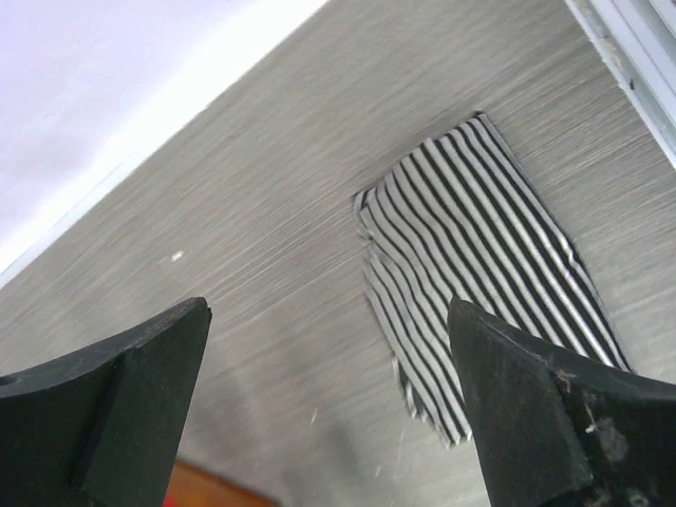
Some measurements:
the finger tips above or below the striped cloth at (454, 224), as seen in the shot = below
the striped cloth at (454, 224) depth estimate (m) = 0.32
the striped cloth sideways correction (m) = 0.10 right
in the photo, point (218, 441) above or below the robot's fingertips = below
